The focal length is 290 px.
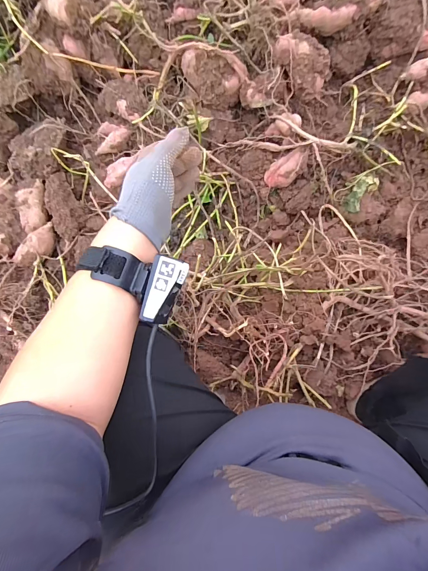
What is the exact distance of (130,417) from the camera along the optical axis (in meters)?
0.310

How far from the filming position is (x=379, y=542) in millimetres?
162

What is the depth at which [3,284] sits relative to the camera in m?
0.646

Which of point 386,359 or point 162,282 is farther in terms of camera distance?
point 386,359

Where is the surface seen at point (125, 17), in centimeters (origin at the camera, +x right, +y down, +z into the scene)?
(-20.1, -60.6, 66.8)

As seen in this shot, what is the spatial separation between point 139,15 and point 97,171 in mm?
322

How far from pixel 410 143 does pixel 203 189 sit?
499 millimetres

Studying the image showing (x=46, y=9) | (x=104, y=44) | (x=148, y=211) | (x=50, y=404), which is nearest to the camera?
(x=50, y=404)

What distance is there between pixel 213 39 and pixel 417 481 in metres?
0.879

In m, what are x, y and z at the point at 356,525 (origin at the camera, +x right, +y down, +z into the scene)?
(0.085, 0.143, 0.173)

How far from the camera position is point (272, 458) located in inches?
11.82

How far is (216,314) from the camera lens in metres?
0.726

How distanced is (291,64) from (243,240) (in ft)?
1.244

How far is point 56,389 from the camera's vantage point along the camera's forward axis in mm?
244

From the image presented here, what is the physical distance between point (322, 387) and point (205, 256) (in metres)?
0.409

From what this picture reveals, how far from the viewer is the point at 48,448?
212 mm

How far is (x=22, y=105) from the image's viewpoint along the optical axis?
2.299 feet

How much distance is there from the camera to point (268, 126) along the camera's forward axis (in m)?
0.710

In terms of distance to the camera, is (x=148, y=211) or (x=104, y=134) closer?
(x=148, y=211)

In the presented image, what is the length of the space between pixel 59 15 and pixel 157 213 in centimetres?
60.9

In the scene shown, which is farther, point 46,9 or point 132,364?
point 46,9

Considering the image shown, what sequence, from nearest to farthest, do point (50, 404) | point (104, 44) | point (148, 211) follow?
1. point (50, 404)
2. point (148, 211)
3. point (104, 44)

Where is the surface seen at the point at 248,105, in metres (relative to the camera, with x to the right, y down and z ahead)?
(0.075, -0.404, 0.671)
